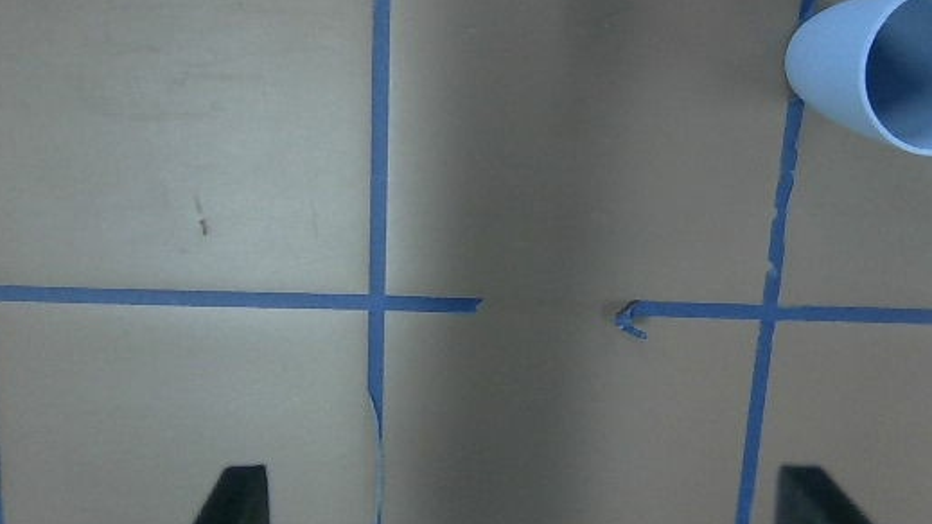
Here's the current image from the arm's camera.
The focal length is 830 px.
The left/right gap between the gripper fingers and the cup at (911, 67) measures 232 millimetres to the right.
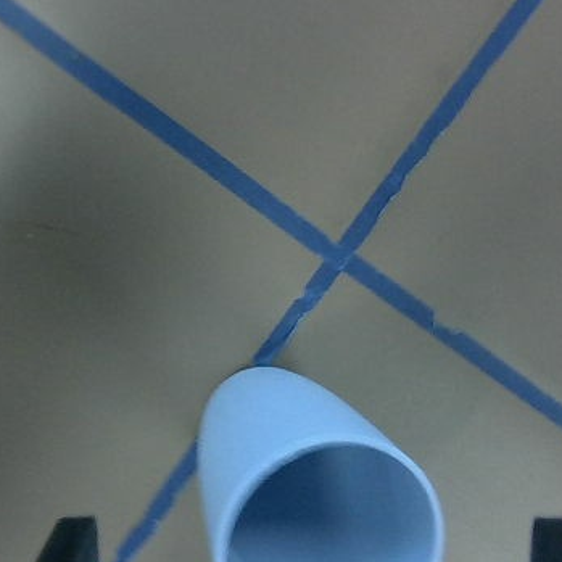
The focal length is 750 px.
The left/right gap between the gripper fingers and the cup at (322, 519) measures 17 millimetres to the right.
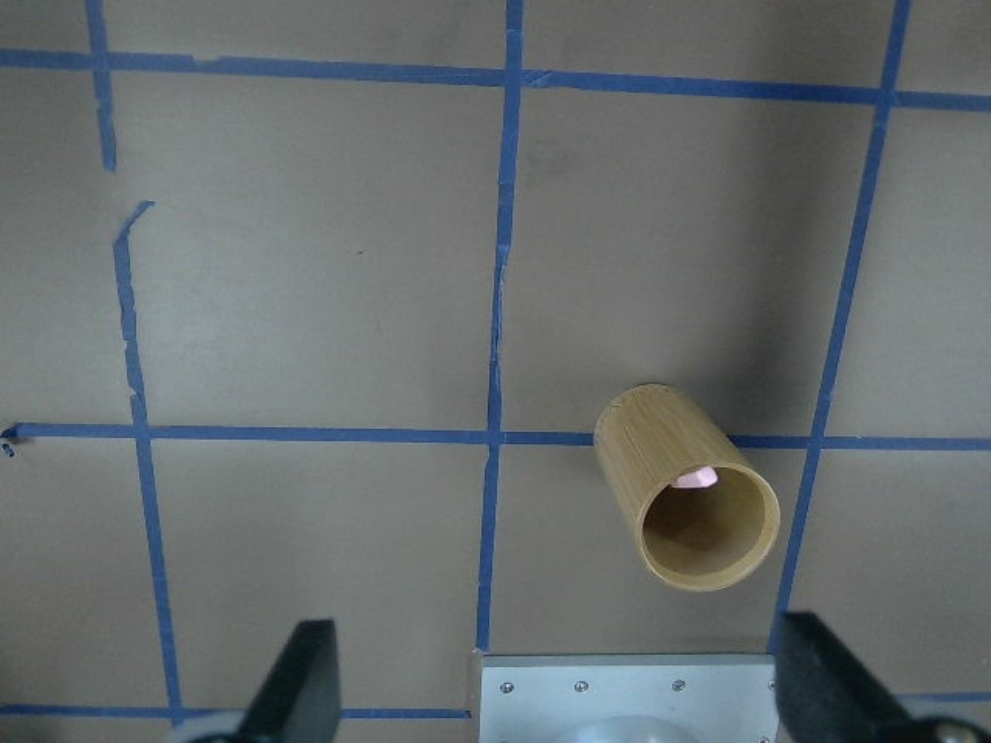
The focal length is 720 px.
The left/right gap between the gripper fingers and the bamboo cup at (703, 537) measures 114 millimetres to the right.
